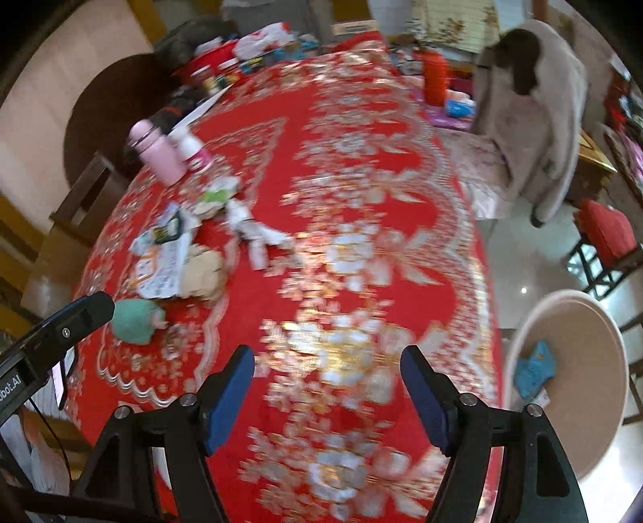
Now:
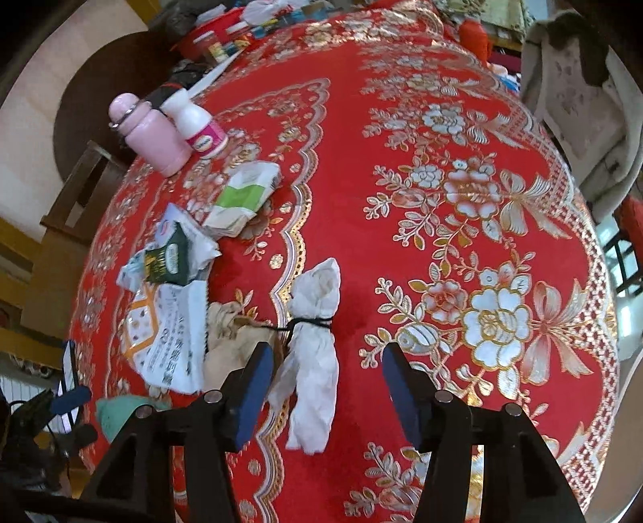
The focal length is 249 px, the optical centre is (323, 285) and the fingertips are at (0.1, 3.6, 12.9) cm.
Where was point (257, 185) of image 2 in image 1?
[226, 189]
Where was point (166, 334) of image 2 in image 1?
[161, 271]
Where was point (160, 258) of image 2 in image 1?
[164, 229]
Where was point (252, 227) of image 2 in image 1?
[219, 215]
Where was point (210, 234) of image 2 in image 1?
[196, 216]
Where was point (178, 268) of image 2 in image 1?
[177, 231]
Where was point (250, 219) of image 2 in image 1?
[219, 209]
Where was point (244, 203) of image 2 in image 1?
[217, 199]
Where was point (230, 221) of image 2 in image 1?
[208, 208]
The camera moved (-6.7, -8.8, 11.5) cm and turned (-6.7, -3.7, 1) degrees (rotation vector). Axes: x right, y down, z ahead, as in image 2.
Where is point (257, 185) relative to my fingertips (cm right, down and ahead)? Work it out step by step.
Match in image 1: (226, 189)
Lens distortion: too large to triangulate
Estimated depth ≈ 19.4 cm
Right of the camera ≈ -5.6 cm
Down from the camera ≈ -8.6 cm
Offset = (right, down, depth) - fingertips = (-5.6, -8.6, 19.4) - (0.1, 3.6, 12.9) = (-5.7, -12.2, 6.5) cm
Would the fingertips close on that exact spot? no
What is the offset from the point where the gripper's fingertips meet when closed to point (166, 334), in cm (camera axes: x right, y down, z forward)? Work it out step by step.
Match in image 1: (161, 271)
Lens distortion: too large to triangulate
Estimated depth ≈ 16.8 cm
Right of the camera ≈ -12.6 cm
Down from the camera ≈ 3.9 cm
Offset = (right, down, depth) - fingertips = (-12.6, 3.9, 16.8) - (0.1, 3.6, 12.9) = (-12.7, 0.3, 3.9) cm
Would the fingertips close on that exact spot? no
